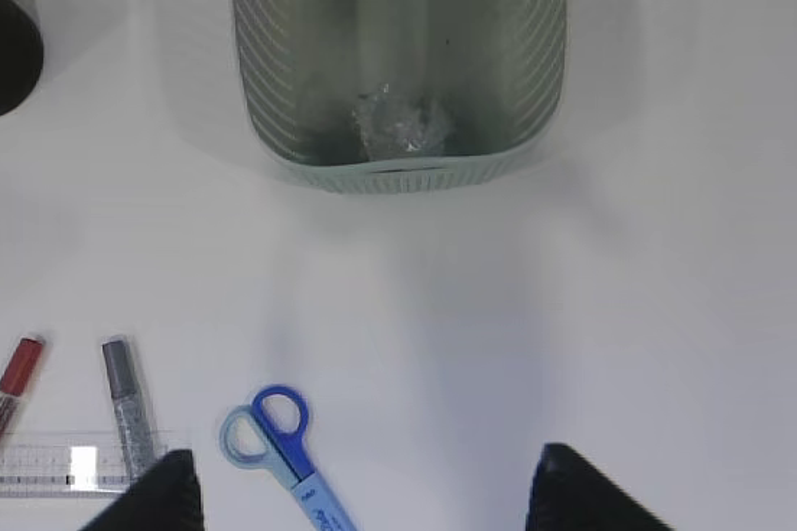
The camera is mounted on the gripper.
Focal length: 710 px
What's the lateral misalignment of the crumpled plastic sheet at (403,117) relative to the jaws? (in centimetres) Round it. Right by 3 cm.
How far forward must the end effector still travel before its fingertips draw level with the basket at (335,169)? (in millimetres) About 222 mm.
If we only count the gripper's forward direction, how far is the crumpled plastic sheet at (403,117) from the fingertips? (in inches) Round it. About 13 in.
